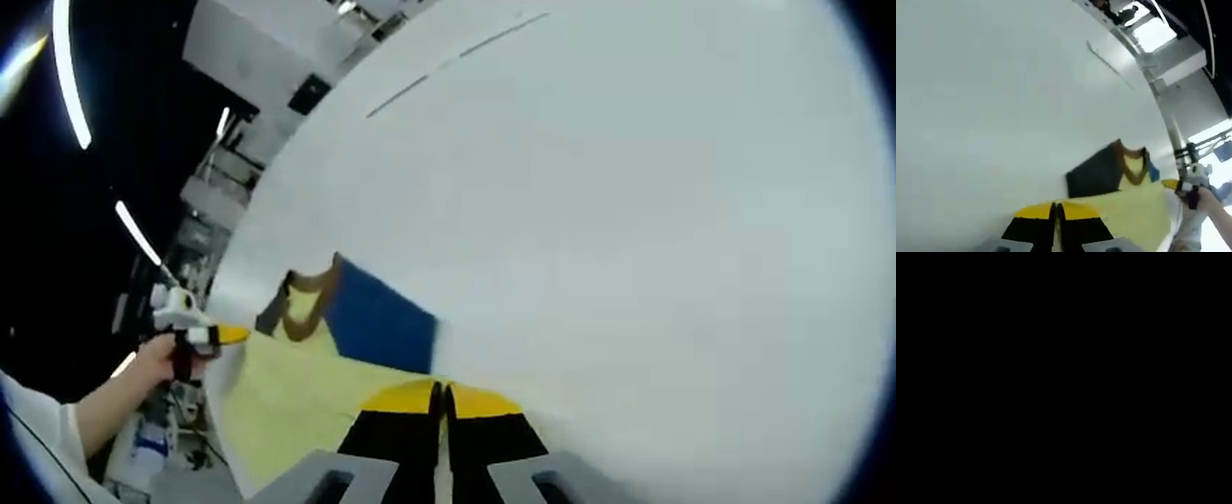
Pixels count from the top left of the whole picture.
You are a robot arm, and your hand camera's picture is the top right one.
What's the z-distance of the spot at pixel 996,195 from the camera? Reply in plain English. Approximately 3.6 in.
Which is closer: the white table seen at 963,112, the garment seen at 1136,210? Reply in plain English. The white table sits closer.
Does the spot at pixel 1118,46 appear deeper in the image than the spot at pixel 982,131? yes
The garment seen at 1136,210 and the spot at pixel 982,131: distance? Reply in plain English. Somewhere around 8.9 in.
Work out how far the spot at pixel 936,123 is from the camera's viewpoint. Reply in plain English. Somewhere near 3.2 in.
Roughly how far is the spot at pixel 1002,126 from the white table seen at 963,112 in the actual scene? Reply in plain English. My estimate is 1.4 in.
